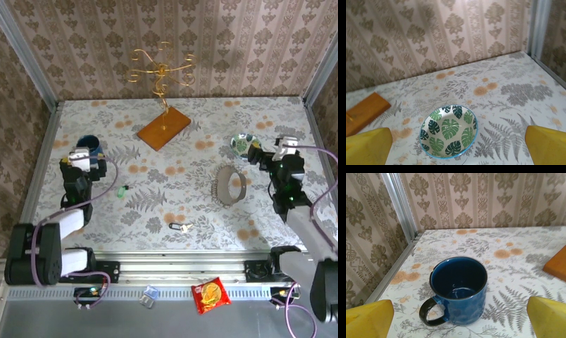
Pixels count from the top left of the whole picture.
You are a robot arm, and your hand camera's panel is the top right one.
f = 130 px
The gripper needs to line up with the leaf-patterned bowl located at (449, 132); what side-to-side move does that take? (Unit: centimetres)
1.8 cm to the left
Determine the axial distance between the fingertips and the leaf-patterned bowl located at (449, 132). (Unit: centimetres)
16.6 cm
